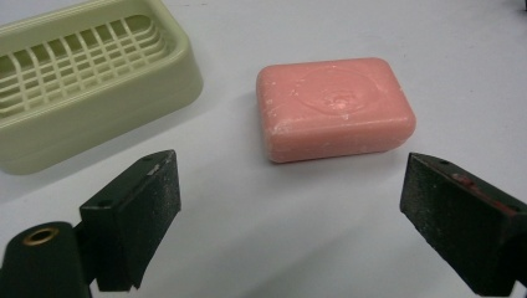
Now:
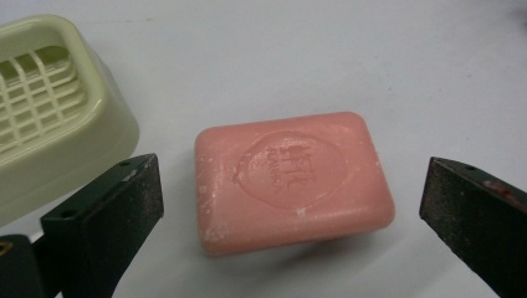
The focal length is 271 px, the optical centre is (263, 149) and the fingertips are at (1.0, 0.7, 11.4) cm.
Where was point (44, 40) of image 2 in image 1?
[132, 10]
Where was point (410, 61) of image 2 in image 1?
[421, 36]
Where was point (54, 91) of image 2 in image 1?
[140, 46]
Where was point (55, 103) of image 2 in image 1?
[142, 54]
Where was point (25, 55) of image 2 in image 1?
[117, 21]
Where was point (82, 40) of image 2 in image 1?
[165, 7]
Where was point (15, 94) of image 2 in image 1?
[110, 48]
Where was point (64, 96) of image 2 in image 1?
[149, 49]
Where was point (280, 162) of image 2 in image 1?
[327, 86]
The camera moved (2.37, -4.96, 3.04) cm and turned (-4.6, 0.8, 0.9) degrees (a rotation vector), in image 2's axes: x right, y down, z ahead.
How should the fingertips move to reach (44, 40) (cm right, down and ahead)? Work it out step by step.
Same point in image 1: (132, 10)
Lens distortion: small
Without the rotation = (132, 10) rotated by (4.6, -0.8, -0.9) degrees = (119, -18)
Disparity in x = 119 - 44 = 75 px
Pixels from centre = 119 - 263 = -144 px
Depth = (focal length * move right - pixels from centre * move ahead) / disparity = (271 * 2.37 - (-144) * 3.04) / 75 = (642.27 - (-437.76)) / 75 = 1080.03 / 75 = 14.4 cm
Right of the camera ~ -11.8 cm
Down from the camera ~ -5.9 cm
From the fingertips = (right, down, depth) - fingertips = (-11.8, -5.9, 14.4) - (1.0, 0.7, 11.4) = (-12.8, -6.6, 3.0) cm
Would the fingertips close on that exact spot? no
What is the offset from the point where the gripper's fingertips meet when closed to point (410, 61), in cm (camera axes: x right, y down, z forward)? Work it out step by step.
Same point in image 1: (421, 36)
Lens distortion: small
Without the rotation = (421, 36) rotated by (4.6, -0.8, -0.9) degrees = (420, 8)
Disparity in y = 8 - 61 = -53 px
Pixels from centre = 8 - 149 = -141 px
Depth = (focal length * move down - pixels from centre * move ahead) / disparity = (271 * (-4.96) - (-141) * 3.04) / (-53) = (-1344.16 - (-428.64)) / (-53) = -915.52 / (-53) = 17.3 cm
Right of the camera = (x - centre x) * depth / focal length = (410 - 263) * 17.3 / 271 = 9.4 cm
Down from the camera = (y - centre y) * depth / focal length = (61 - 149) * 17.3 / 271 = -5.6 cm
From the fingertips = (right, down, depth) - fingertips = (9.4, -5.6, 17.3) - (1.0, 0.7, 11.4) = (8.4, -6.3, 5.9) cm
Would the fingertips close on that exact spot? no
